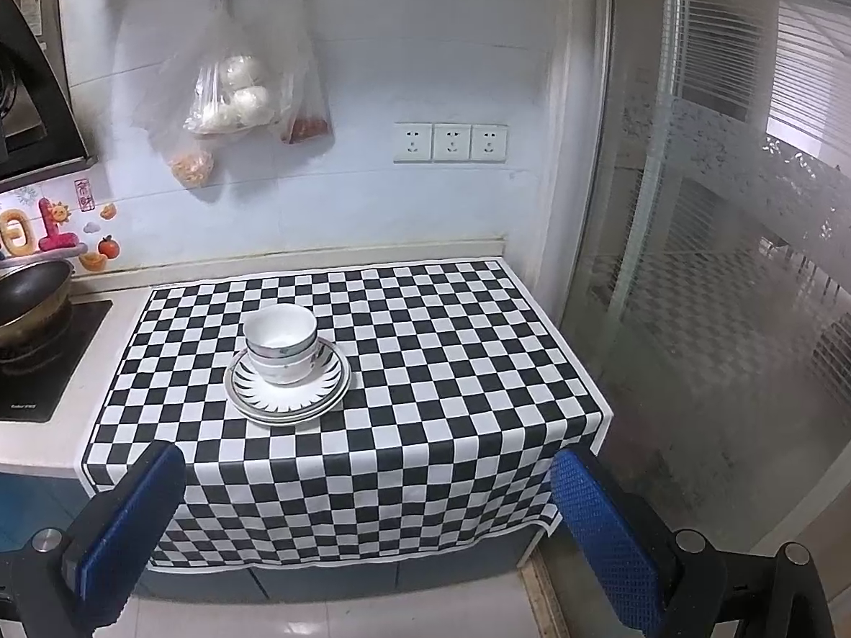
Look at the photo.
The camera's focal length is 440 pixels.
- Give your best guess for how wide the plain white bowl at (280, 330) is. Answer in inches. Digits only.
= 4.3
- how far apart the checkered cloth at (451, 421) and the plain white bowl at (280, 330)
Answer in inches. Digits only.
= 11.2
